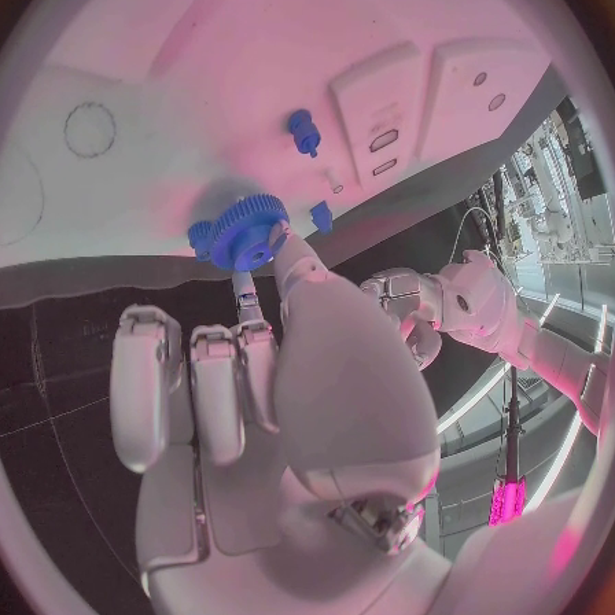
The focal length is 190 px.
> what is distance of point column 137, row 206 to the camera
Give it in centimetres. Answer in JSON.
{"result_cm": 7}
> Depth estimate for point column 133, row 273, please. Give it in centimetres. Answer in JSON.
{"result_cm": 13}
> Note to self: check how much farther point column 323, row 190 is from the camera than point column 245, row 118. Give it in centimetres. Answer in JSON.
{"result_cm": 10}
> From where this photo was taken, how far away is point column 269, row 187? Give it in centimetres. Answer in JSON.
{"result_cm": 13}
> 20cm — is point column 146, row 191 closer than that to the camera? Answer in JSON.
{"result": true}
> How far does the camera sit from point column 148, row 256? Give it in centimetres. Answer in JSON.
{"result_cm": 12}
> If you stretched a string from point column 245, row 118 straight to point column 323, row 190, how long would it be? Give it in centimetres. Answer in JSON.
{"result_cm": 11}
